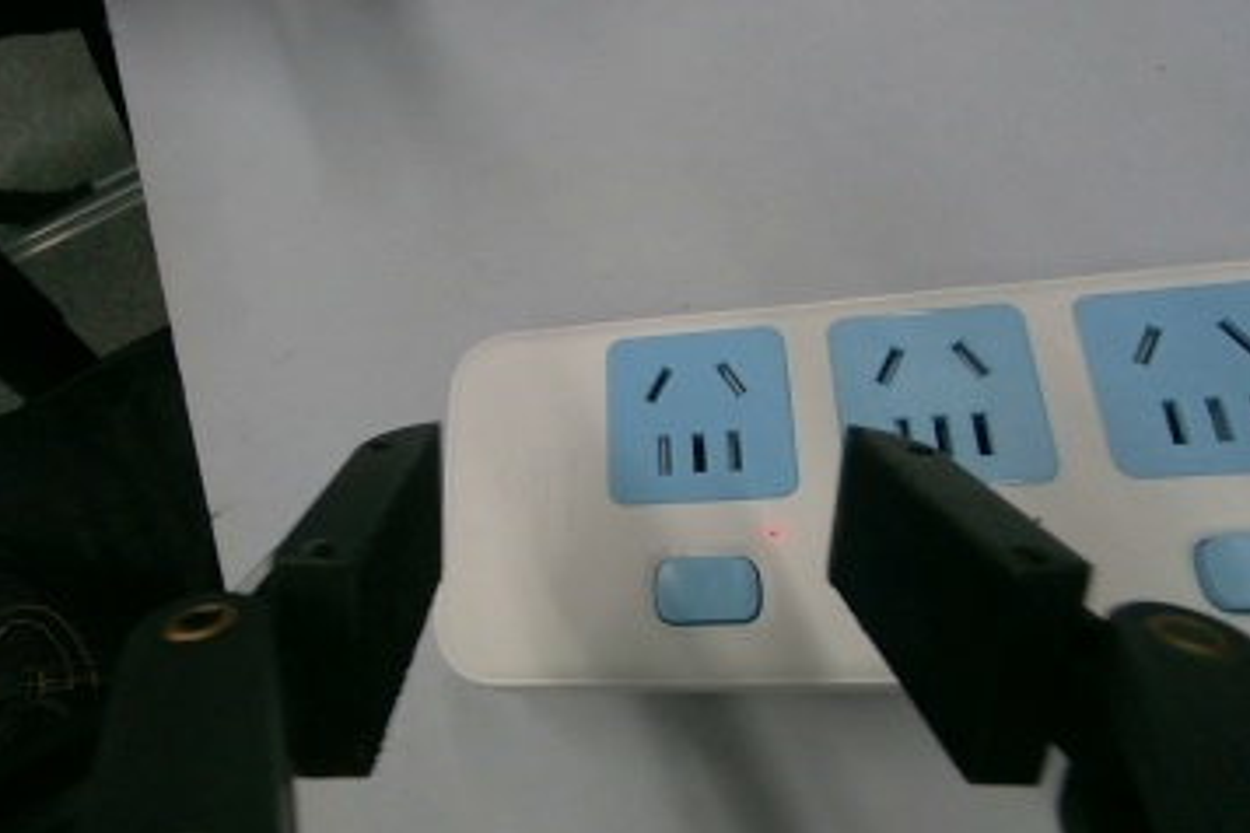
Suppose a gap were cut just big enough for the end socket to drop through. Could the blue switch be dropped through it?
Answer:
yes
Which would hide a smaller part of the camera image when carried close to the lens, the end socket or the blue switch?
Answer:
the blue switch
